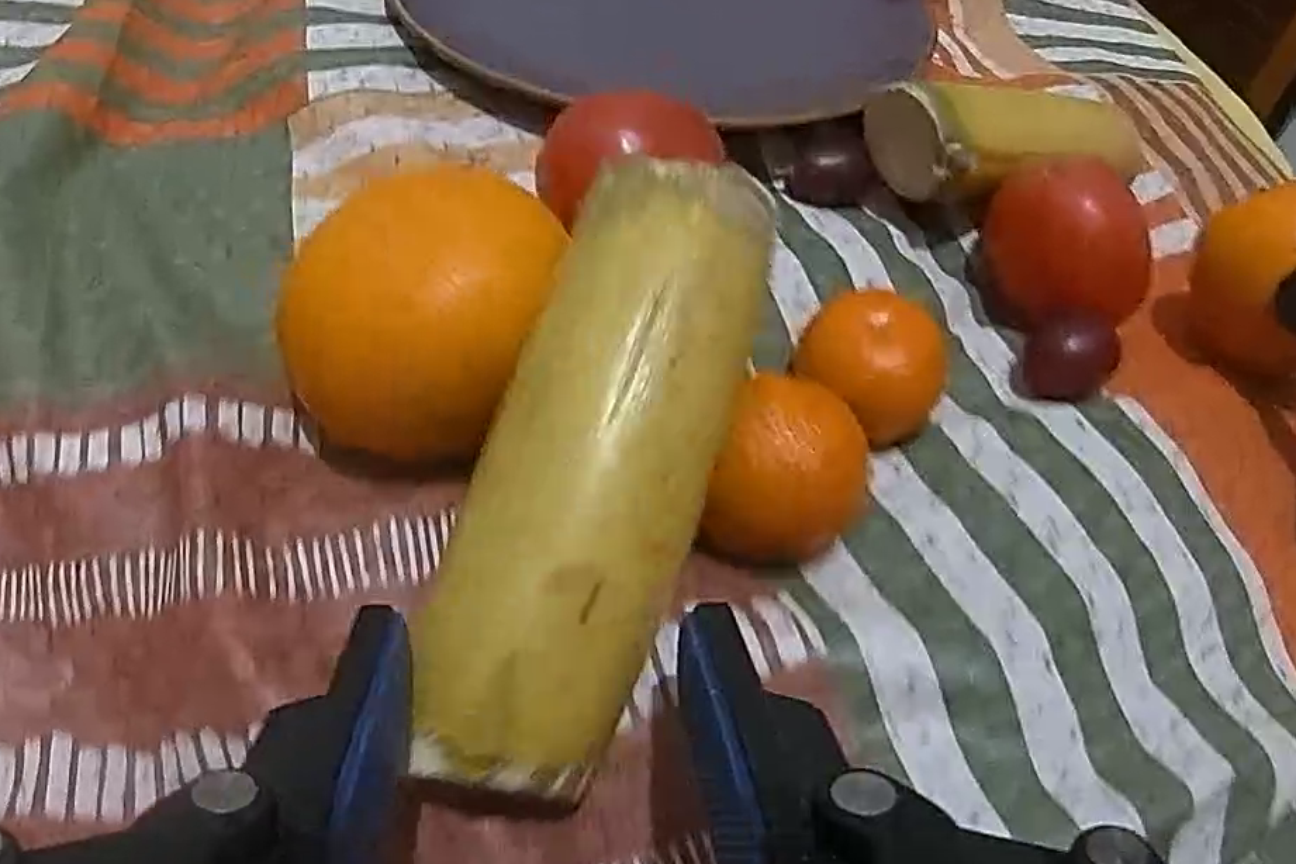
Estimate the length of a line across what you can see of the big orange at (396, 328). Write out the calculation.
True size ≈ 6.3 cm
Edge pixels: (342, 451), (469, 164)
Apparent size = √((469 − 342)² + (451 − 164)²) = 314 px
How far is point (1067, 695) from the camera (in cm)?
13.3
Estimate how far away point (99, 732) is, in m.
0.141
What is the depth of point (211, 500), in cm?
16.4
